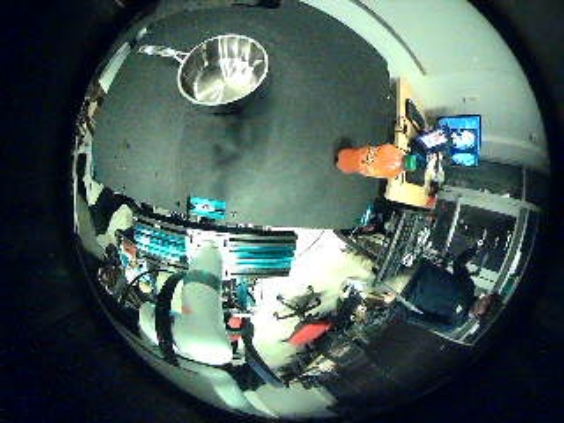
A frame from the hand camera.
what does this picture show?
it's a fisheye shot of a dark table holding a metal pan and an orange bottle, in a messy lab-like room.
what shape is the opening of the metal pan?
it's round.
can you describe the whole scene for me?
a fisheye view shows a dark tabletop with a shiny metal pan and a bottle of orange drink on it. around it is a cluttered room with a lit screen off to the right and a white robot-arm-like shape near the bottom. the edges of the picture fade into black.
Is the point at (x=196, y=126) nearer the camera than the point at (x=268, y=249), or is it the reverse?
The point at (x=196, y=126).
